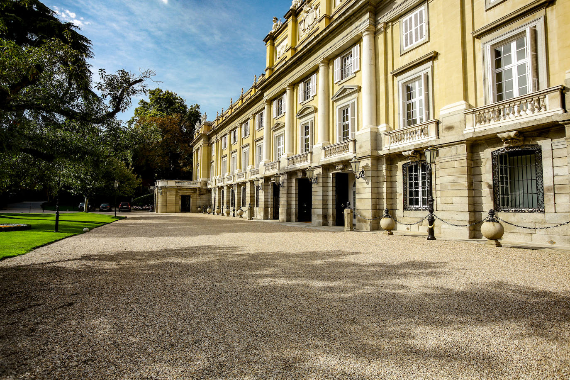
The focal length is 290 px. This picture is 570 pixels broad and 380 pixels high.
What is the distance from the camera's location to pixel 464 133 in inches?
431

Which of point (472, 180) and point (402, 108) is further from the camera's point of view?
point (402, 108)

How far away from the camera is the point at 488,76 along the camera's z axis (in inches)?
430

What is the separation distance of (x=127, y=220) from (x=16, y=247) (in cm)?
1781

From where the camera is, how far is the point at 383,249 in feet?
28.9

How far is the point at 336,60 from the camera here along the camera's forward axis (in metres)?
18.5

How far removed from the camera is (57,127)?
6672mm

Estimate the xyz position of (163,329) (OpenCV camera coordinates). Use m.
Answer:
(-1.36, 1.55, 3.27)

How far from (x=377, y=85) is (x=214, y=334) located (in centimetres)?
1531

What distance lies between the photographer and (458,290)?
187 inches

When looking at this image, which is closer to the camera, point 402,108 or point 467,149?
point 467,149

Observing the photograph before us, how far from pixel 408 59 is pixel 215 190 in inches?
1263

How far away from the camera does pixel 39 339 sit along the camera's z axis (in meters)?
2.98

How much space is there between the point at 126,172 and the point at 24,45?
3733 centimetres

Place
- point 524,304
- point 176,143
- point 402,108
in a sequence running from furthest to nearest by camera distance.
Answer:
point 176,143
point 402,108
point 524,304

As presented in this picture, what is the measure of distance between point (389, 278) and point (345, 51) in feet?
53.1

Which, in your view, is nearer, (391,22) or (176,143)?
(391,22)

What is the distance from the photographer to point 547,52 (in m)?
9.48

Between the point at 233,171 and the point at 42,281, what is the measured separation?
105 ft

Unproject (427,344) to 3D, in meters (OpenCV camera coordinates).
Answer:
(1.43, 1.55, 2.96)

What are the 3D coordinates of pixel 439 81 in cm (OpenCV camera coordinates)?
(655, -458, 1242)

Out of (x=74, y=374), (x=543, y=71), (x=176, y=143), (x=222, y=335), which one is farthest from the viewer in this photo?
(x=176, y=143)

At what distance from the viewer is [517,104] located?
9688 mm
